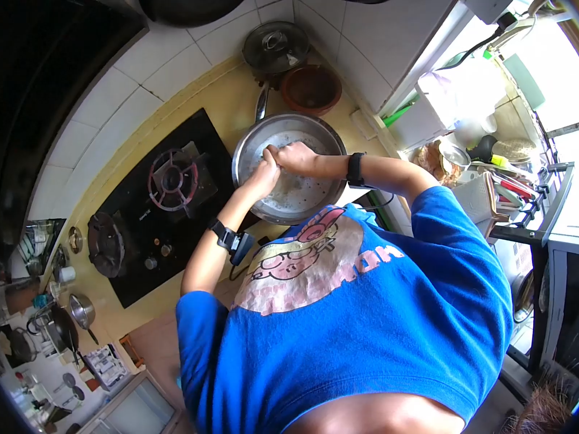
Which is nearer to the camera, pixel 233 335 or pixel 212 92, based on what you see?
pixel 233 335

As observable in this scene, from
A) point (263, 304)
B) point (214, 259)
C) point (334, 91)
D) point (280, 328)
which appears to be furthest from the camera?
point (334, 91)

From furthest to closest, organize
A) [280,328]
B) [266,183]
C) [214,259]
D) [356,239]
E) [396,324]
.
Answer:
[266,183], [214,259], [356,239], [280,328], [396,324]

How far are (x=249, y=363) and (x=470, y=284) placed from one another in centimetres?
22.2

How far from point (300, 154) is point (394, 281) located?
1.186ft

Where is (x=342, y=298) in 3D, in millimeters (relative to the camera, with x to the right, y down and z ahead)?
(52, 80, 204)

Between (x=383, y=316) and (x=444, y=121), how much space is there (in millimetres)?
370

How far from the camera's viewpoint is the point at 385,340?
150mm

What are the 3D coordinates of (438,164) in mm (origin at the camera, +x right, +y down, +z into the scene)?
(507, -183, 622)

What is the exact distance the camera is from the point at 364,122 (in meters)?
0.585

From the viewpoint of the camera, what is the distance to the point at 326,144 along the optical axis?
0.564m

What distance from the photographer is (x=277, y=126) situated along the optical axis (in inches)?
23.39

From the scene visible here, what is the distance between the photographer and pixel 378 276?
0.202 m

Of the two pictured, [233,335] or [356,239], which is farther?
[356,239]

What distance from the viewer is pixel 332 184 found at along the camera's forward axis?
1.910ft

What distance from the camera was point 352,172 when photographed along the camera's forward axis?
0.415 m

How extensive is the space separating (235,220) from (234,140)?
0.317m

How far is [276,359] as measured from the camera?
0.177 metres

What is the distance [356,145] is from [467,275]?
0.523m

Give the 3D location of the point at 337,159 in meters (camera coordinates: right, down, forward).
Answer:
(0.099, -0.120, 0.447)

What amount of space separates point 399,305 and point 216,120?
67.9 centimetres

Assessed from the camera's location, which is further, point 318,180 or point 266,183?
point 318,180

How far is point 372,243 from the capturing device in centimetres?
24.1
